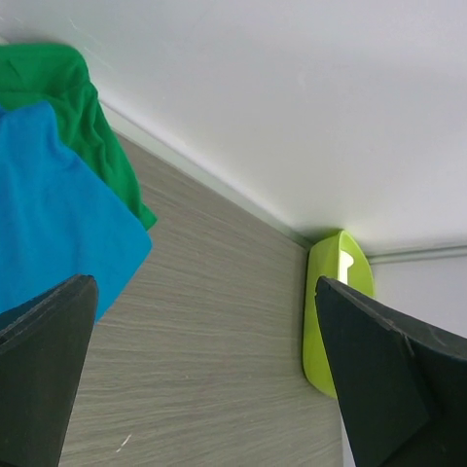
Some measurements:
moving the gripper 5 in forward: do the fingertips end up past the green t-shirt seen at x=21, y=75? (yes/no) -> No.
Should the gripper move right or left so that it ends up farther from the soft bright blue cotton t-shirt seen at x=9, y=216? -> Right.
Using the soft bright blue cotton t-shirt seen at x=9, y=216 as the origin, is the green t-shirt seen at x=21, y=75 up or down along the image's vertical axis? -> Up.
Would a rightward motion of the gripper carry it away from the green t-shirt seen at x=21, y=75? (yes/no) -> Yes.
